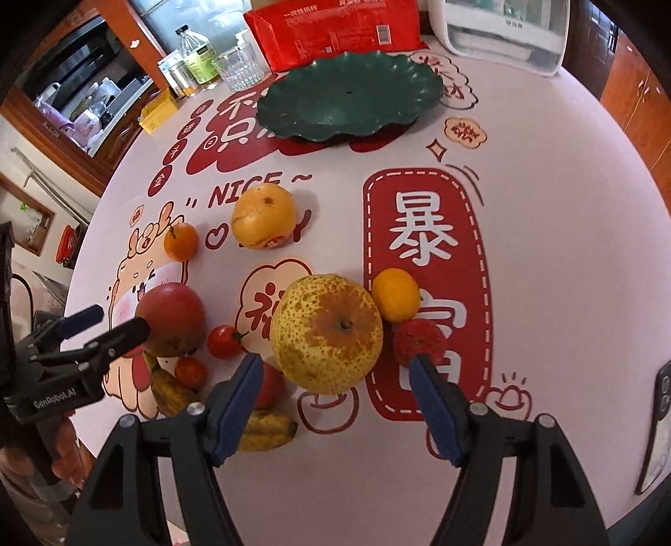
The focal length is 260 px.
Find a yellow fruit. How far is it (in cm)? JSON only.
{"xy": [327, 323], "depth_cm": 12.8}
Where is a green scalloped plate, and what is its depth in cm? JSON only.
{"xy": [348, 93], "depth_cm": 26.2}
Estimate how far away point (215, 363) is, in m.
0.20
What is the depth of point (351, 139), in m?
0.24
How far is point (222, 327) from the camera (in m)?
0.18
